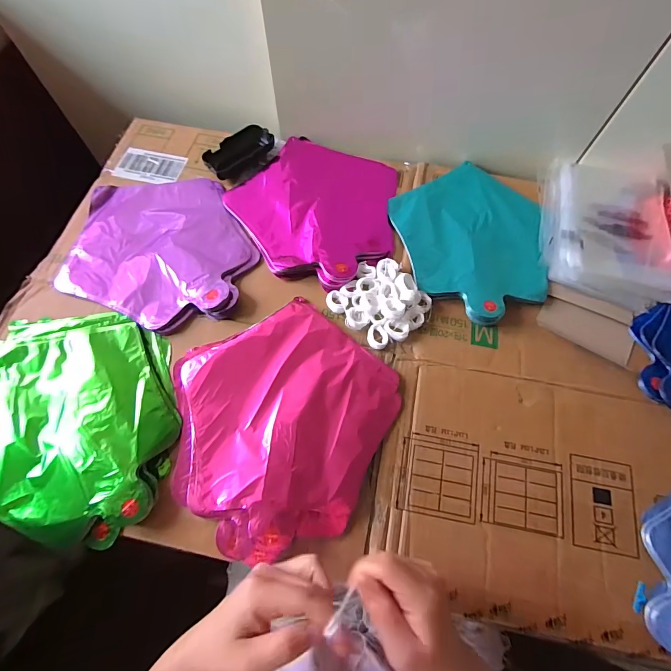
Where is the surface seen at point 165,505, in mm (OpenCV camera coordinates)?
(-178, 178, 392)

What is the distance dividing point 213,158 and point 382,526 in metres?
0.549

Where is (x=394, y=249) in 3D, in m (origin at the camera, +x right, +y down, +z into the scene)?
(0.083, -0.121, 0.524)

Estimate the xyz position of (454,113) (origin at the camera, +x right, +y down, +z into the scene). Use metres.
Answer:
(0.195, -0.365, 0.618)

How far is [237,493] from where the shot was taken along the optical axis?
1.240ft

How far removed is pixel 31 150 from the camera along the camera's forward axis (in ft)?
2.761

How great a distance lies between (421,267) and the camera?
49.5cm

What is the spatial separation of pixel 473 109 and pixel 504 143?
0.074 m

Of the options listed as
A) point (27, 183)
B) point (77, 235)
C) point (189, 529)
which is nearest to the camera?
point (189, 529)

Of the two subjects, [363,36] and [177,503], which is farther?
[363,36]

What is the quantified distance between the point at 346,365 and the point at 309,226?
0.678 ft

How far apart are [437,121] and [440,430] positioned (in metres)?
0.515

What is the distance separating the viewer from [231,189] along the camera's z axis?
560 mm

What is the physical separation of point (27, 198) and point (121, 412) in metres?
0.773

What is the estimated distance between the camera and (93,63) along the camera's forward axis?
69.9 centimetres

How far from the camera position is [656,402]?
434 millimetres

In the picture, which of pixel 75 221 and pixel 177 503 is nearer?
pixel 177 503

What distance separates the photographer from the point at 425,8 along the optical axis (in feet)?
1.845

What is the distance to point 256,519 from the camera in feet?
1.204

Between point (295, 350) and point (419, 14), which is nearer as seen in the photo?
point (295, 350)

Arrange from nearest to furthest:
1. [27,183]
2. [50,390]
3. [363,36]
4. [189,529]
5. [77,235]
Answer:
[189,529], [50,390], [77,235], [363,36], [27,183]

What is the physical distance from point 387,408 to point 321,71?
1.830 ft

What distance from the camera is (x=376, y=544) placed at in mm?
383
